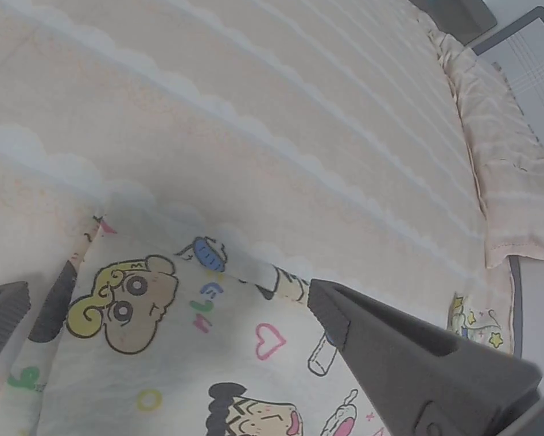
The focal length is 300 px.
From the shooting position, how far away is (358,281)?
239 millimetres

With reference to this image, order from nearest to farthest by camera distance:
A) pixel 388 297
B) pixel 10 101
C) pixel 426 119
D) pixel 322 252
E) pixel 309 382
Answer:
pixel 10 101, pixel 309 382, pixel 322 252, pixel 388 297, pixel 426 119

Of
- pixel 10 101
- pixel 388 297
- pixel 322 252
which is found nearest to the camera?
pixel 10 101

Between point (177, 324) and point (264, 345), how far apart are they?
0.183 ft

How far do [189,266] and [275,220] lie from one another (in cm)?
7.1

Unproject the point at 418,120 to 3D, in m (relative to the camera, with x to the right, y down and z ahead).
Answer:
(0.236, -0.136, 0.453)

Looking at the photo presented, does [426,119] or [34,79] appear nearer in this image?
[34,79]

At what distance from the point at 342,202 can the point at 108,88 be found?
0.617 ft

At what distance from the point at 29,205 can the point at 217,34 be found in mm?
175

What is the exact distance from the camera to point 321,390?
0.192 m

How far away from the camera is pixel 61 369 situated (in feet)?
0.304

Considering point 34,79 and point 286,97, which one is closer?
point 34,79

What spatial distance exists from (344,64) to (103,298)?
334mm

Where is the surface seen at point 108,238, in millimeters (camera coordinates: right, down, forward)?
(-63, 10, 108)

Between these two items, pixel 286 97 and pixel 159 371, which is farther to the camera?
pixel 286 97

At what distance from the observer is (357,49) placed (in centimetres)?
37.0

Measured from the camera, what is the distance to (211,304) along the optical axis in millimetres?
143

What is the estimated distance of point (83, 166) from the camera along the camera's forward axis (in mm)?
113

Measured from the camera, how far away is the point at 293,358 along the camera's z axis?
179 millimetres

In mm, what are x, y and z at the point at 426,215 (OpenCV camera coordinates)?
(188, 4, 369)

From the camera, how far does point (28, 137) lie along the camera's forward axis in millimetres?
96

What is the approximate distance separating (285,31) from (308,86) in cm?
6.3

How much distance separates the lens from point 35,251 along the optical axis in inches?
3.70
